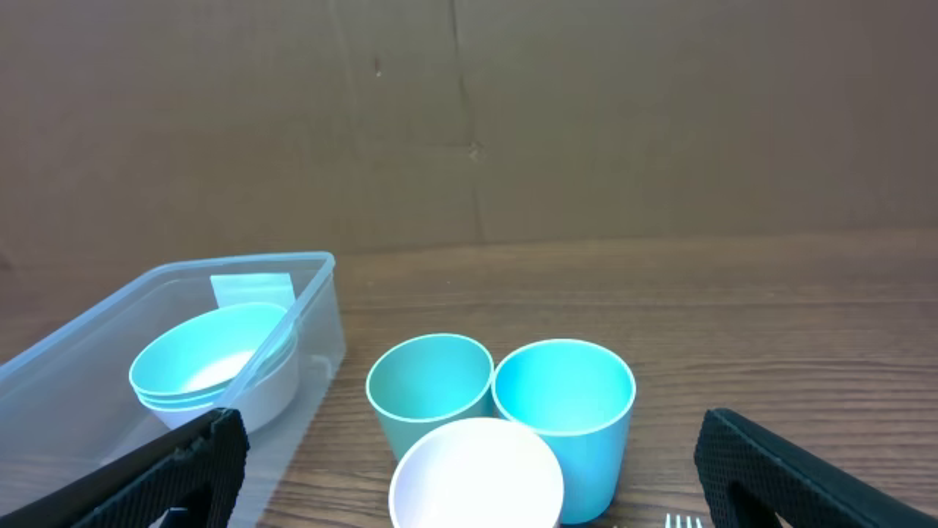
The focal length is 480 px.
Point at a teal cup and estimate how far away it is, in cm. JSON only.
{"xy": [564, 389], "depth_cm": 29.6}
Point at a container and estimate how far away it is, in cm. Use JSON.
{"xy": [76, 420], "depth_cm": 35.2}
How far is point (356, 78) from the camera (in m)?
0.564
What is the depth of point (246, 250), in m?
0.703
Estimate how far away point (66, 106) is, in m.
0.641
